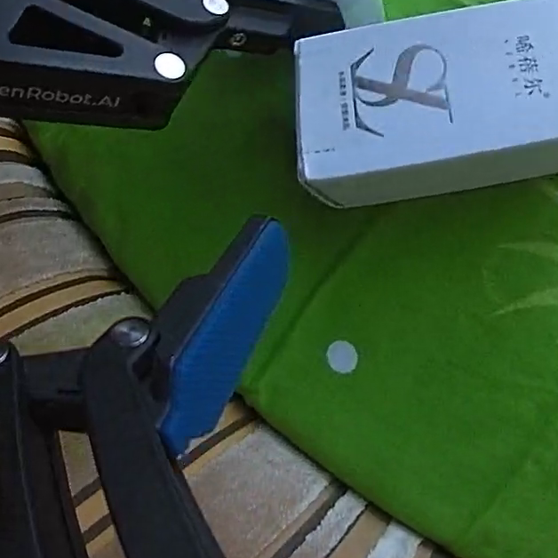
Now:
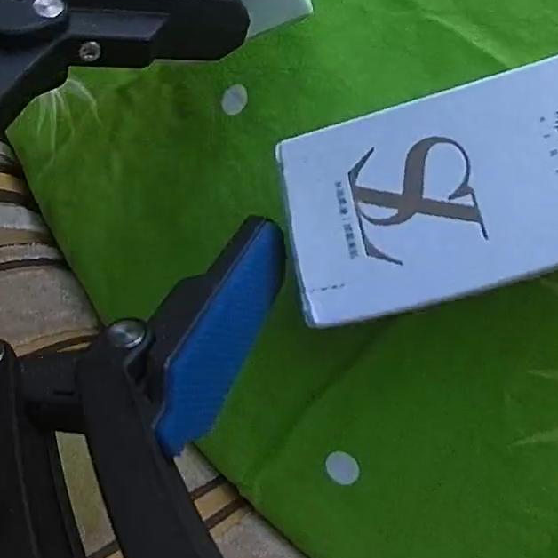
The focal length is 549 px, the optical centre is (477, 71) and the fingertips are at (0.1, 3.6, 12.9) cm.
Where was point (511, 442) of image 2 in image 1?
[491, 312]
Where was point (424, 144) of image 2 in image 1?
[412, 49]
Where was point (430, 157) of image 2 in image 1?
[416, 59]
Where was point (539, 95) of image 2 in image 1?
[504, 24]
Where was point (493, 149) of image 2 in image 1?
[464, 58]
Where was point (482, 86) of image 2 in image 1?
[458, 13]
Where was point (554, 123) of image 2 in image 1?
[515, 45]
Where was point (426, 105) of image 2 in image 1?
[415, 22]
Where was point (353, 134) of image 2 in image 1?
[358, 37]
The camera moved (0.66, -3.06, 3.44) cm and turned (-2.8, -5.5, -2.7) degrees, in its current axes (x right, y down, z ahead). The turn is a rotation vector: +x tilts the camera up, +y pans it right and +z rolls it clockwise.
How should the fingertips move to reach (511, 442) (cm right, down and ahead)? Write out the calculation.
In image 1: (491, 312)
Lens distortion: too large to triangulate
Depth by eye ≈ 11.4 cm
Right of the camera ≈ 0.8 cm
Down from the camera ≈ 9.3 cm
From the fingertips = (right, down, depth) - fingertips = (0.8, 9.3, 11.4) - (0.1, 3.6, 12.9) = (0.7, 5.7, -1.5) cm
Is that point where the fingertips would close? no
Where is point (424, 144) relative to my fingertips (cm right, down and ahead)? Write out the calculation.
In image 1: (412, 49)
Lens distortion: small
Without the rotation = (412, 49) rotated by (2.8, 5.5, 2.7) degrees = (467, 20)
Shift in y = 20 - 144 = -124 px
Pixels from centre = 20 - 71 = -51 px
Depth = (focal length × move down - pixels from centre × move ahead) / shift = (549 × (-3.06) - (-51) × 3.44) / (-124) = (-1679.94 - (-175.44)) / (-124) = -1504.5 / (-124) = 12.1 cm
Right of the camera = (x - centre x) × depth / focal length = (424 - 477) × 12.1 / 549 = -1.2 cm
Down from the camera = (y - centre y) × depth / focal length = (144 - 71) × 12.1 / 549 = 1.6 cm
From the fingertips = (right, down, depth) - fingertips = (-1.2, 1.6, 12.1) - (0.1, 3.6, 12.9) = (-1.3, -2.0, -0.8) cm
Is that point where the fingertips would close? no
